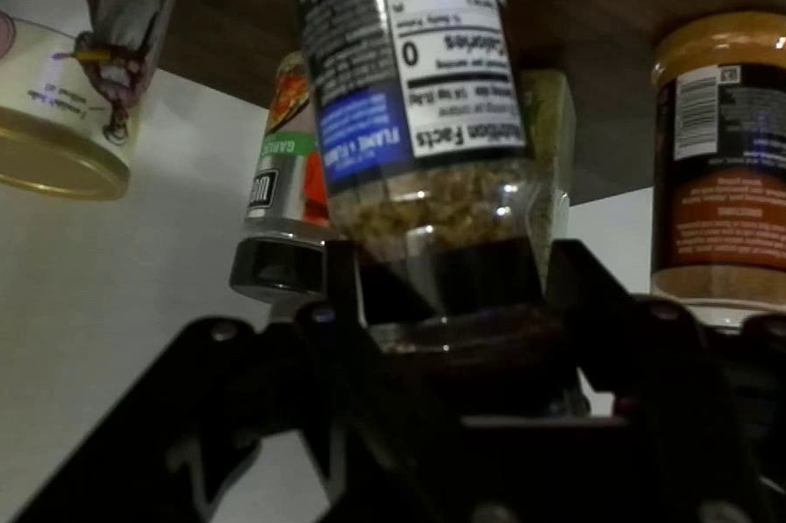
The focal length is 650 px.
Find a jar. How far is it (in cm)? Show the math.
Position in the image: (424, 137)
Edge pixels: (318, 138), (518, 103)
Size in pixels = √((518 - 318)² + (138 - 103)²) = 203 px
Physical size ≈ 4.5 cm
Distance from the camera = focal length · physical size / size in pixels = 650 · 4.5 / 203 = 14.4 cm
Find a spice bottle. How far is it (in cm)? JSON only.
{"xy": [737, 60], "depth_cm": 22.8}
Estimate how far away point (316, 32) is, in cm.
14.9
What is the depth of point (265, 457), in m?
0.46
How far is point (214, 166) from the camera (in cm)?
47.5
